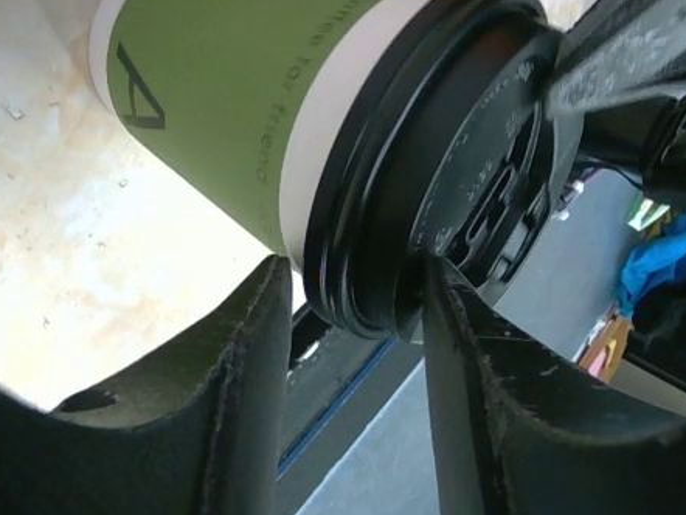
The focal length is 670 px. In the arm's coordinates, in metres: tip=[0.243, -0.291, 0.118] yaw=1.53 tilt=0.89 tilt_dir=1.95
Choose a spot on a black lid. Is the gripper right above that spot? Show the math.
Black lid: at (450, 155)
Where the gripper would land: (101, 126)
Offset right in the image ≈ 0.007 m
Offset up in the image ≈ 0.032 m, after correcting for the viewing angle (in raw pixels, the point is below the landing spot)
Image right, in the arm's axes = (cos(yaw), sin(yaw)) = (cos(1.53), sin(1.53)) = (0.041, 0.999)
Image up, in the arm's axes = (-sin(yaw), cos(yaw)) = (-0.999, 0.041)
Move = offset right × image right + offset up × image up = 0.007 × (0.041, 0.999) + 0.032 × (-0.999, 0.041) = (-0.032, 0.008) m
Goal = tip + move = (0.243, -0.291) + (-0.032, 0.008) = (0.211, -0.283) m
Length of the move = √((-0.032)² + 0.008²) = 0.033 m
Lined up (within 0.02 m)? 0.033 ≥ 0.02, so no
